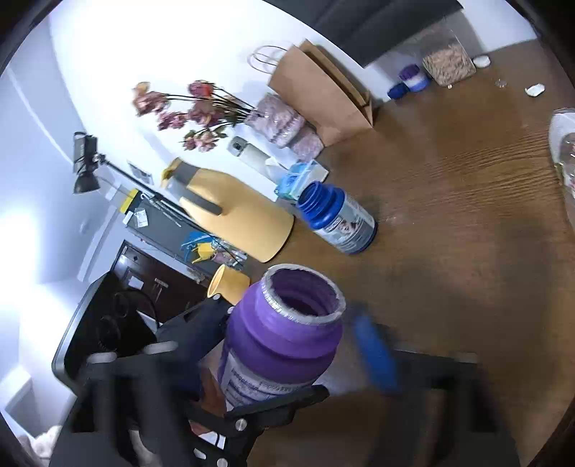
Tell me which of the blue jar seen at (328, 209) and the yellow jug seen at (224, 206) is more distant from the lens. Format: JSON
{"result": "yellow jug"}
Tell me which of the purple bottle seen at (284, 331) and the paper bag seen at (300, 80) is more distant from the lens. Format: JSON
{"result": "paper bag"}
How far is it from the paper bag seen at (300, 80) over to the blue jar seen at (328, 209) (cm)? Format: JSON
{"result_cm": 39.6}
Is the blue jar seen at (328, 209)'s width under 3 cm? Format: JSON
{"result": false}
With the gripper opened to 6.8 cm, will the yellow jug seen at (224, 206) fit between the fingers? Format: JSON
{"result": false}
